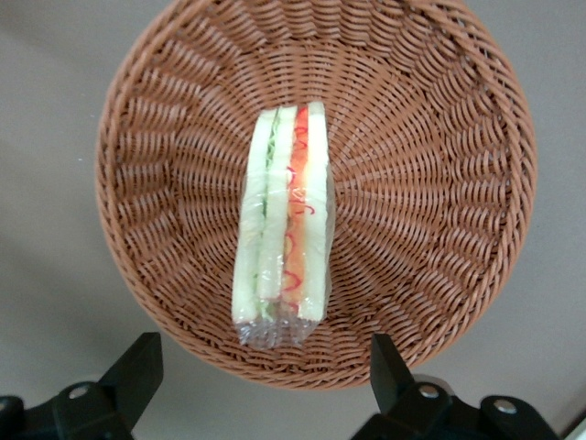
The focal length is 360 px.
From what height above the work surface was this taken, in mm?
289 mm
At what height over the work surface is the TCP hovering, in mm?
143 mm
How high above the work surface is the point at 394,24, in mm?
36 mm
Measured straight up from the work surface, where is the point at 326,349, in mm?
36 mm
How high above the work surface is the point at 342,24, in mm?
23 mm
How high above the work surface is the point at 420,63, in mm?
24 mm
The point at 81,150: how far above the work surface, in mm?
0 mm
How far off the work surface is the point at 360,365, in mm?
51 mm
